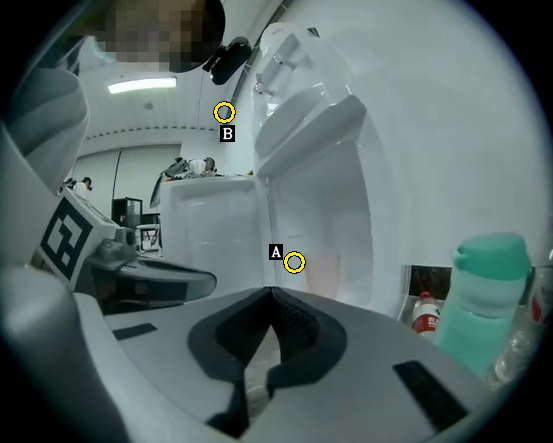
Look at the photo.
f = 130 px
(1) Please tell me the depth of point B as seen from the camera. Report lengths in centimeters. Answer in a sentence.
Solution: Measured from the camera, point B is 209.1 cm away.
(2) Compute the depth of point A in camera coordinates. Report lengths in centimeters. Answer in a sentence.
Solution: From the lens, point A is about 36.1 cm away.
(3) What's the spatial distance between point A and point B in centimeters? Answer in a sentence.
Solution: The 3D distance between point A and point B comes to 311.9 cm.
